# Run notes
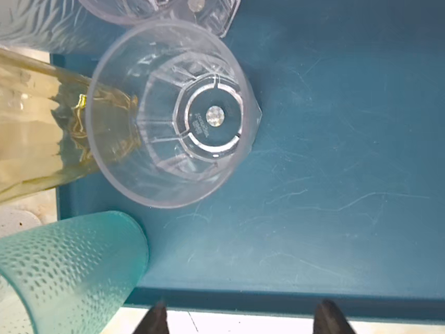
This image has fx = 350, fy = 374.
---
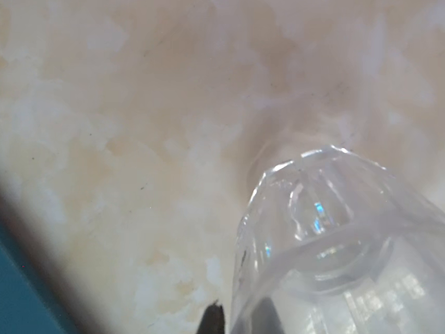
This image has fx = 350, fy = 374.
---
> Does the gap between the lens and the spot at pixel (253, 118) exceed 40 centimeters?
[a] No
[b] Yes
a
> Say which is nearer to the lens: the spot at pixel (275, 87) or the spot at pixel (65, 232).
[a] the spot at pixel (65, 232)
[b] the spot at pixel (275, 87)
b
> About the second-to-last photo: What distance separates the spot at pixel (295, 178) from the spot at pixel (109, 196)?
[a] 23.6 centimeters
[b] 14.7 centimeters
b
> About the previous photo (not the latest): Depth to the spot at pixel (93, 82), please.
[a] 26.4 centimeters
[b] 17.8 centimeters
b
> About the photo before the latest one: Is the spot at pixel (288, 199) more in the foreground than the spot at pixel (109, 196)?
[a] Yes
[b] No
a
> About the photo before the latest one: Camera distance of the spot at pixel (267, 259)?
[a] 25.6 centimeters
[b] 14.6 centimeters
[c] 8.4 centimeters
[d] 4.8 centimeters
a
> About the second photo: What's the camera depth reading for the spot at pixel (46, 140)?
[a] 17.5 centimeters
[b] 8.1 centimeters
a
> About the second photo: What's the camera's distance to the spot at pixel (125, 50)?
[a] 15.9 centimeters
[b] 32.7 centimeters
a
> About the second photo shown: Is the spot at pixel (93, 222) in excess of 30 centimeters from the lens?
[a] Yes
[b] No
b
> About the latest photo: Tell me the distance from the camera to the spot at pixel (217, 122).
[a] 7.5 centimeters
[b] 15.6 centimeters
b
